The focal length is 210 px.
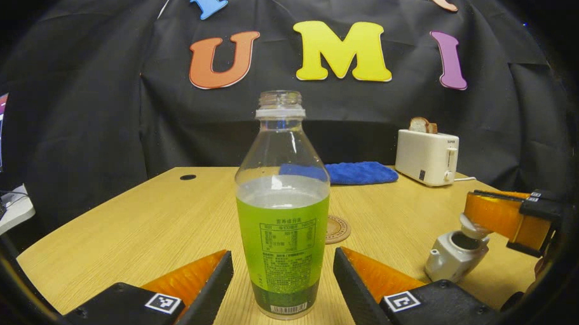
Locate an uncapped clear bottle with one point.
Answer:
(281, 192)

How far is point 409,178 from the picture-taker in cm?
53.9

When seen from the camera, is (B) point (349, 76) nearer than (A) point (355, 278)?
No

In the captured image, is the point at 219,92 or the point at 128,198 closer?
the point at 128,198

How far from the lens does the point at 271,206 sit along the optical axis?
10.7 centimetres

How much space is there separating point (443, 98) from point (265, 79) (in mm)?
705

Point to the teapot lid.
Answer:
[472, 230]

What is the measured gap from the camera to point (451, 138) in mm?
414

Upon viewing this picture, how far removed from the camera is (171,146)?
27.95 inches

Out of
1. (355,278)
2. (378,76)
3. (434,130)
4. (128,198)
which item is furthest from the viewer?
(378,76)

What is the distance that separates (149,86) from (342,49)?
782 millimetres

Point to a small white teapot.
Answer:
(454, 254)

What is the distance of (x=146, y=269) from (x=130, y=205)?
25.5cm

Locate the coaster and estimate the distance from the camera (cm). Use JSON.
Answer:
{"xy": [339, 230], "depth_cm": 28.8}

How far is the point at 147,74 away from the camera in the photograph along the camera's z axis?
0.64 metres

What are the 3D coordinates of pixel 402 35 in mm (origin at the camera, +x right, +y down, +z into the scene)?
(464, -592, 574)

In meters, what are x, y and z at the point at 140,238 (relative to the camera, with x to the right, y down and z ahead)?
(-0.237, 0.136, 0.238)

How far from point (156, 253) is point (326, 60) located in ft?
2.47

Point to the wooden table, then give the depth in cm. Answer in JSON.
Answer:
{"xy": [161, 218], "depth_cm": 31.4}

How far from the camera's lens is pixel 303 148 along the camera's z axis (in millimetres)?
115

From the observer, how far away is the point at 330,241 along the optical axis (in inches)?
10.28

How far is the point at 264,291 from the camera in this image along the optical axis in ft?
0.41
